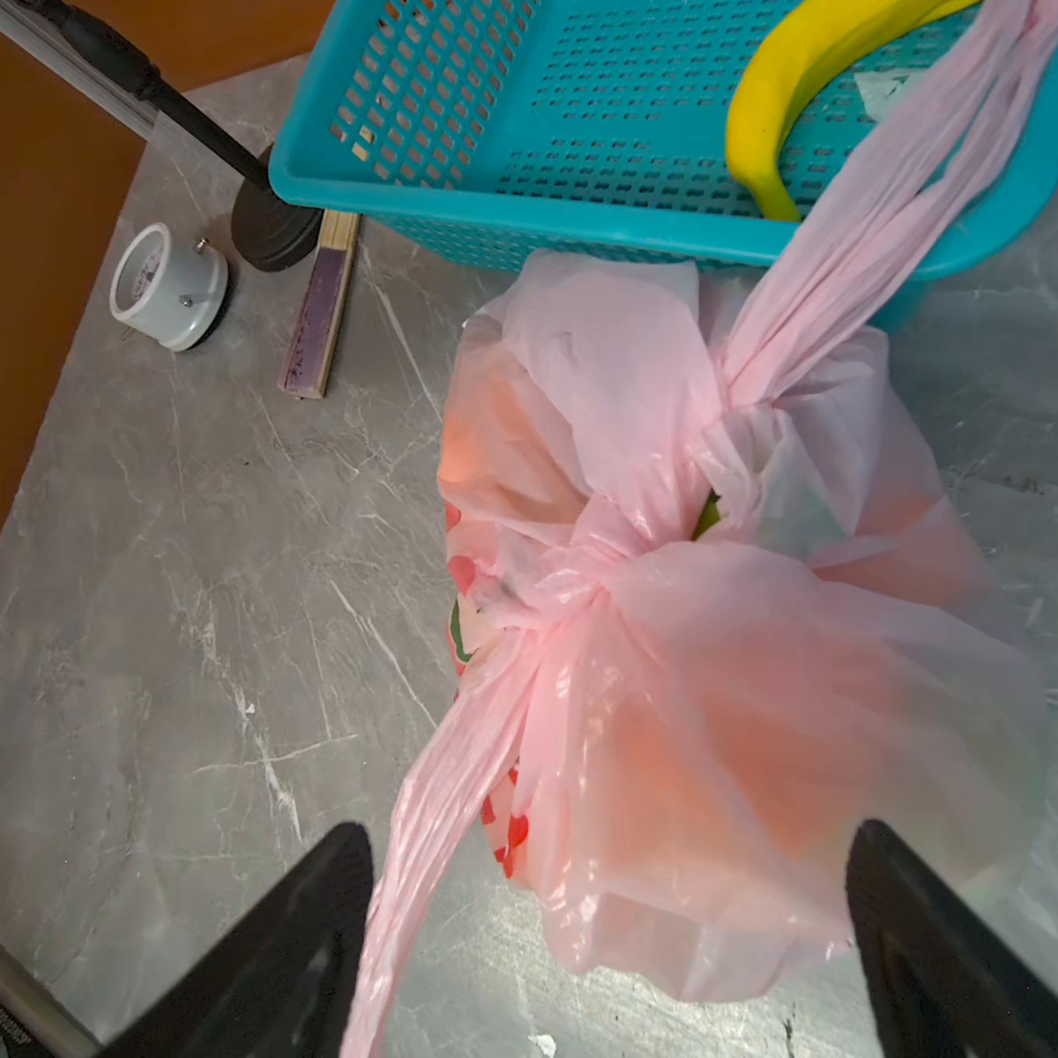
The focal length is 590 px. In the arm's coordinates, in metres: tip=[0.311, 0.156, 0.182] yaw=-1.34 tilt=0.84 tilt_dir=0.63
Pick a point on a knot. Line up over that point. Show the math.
Knot: pixel (586, 571)
Where the gripper would land: (666, 814)
Gap right in the picture ≈ -0.015 m
Gap up in the picture ≈ 0.048 m
Picture right, in the arm's axes = (cos(yaw), sin(yaw)) = (cos(-1.34), sin(-1.34)) = (0.229, -0.973)
Picture up, in the arm's axes = (-sin(yaw), cos(yaw)) = (0.973, 0.229)
Move = gap right × picture right + gap up × picture up = -0.015 × (0.229, -0.973) + 0.048 × (0.973, 0.229) = (0.043, 0.026) m
New position = tip + move = (0.311, 0.156) + (0.043, 0.026) = (0.354, 0.182) m
Length of the move = √(0.043² + 0.026²) = 0.050 m
Already lined up (within 0.02 m)? 0.050 ≥ 0.02, so no
